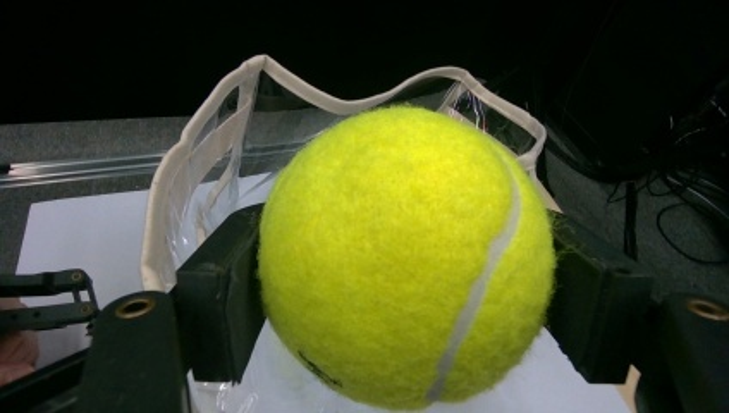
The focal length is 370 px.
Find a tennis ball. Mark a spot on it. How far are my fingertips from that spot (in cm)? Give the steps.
Where the fingertips would meet: pixel (393, 234), depth ≈ 11.2 cm
Tennis ball: pixel (406, 253), depth ≈ 4.9 cm
Ahead = object depth - fingertip depth = 4.9 - 11.2 = -6.3 cm
Right of the fingertips ≈ -0.3 cm
Down from the fingertips ≈ -0.2 cm
Total distance = √(ahead² + right² + down²) = √((-6.3)² + (-0.3)² + (-0.2)²) = 6.3 cm
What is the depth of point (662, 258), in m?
1.269
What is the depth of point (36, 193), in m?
1.152
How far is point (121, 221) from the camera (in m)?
0.372
